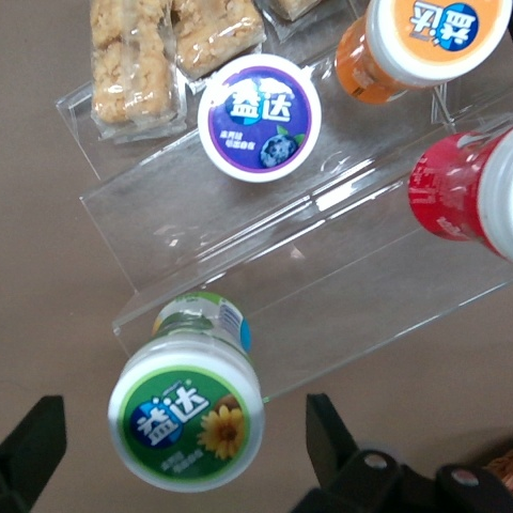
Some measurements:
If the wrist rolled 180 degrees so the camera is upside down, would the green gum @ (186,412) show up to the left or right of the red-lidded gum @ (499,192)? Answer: right
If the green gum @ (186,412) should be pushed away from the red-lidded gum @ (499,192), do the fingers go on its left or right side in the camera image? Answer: right
